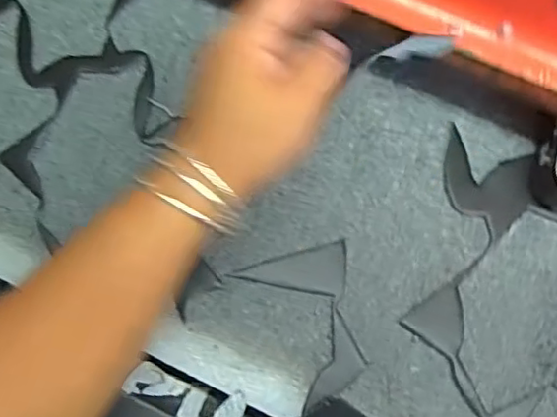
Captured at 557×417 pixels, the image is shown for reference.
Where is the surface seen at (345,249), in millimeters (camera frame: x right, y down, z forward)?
(44, 29, 427)

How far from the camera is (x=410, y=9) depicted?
0.400 m

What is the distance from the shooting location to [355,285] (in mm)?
421

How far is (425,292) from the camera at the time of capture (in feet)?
1.396

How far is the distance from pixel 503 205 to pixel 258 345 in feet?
0.646

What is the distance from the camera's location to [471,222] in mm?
441

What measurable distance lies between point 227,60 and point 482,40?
0.583 ft

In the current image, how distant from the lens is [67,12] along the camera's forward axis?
451 mm

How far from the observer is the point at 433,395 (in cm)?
40.8

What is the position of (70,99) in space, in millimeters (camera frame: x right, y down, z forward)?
(-153, -79, 434)

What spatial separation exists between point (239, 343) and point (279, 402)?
4.6cm

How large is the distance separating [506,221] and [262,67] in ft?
0.738

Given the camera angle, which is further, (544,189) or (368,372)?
(544,189)

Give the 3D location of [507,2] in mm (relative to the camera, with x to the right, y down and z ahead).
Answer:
(131, -119, 383)

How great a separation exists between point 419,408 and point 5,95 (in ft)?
1.175

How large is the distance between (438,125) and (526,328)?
0.152 metres

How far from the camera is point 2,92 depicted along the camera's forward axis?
0.426 meters

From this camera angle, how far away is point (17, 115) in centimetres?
42.3

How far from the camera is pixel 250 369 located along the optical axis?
0.397m
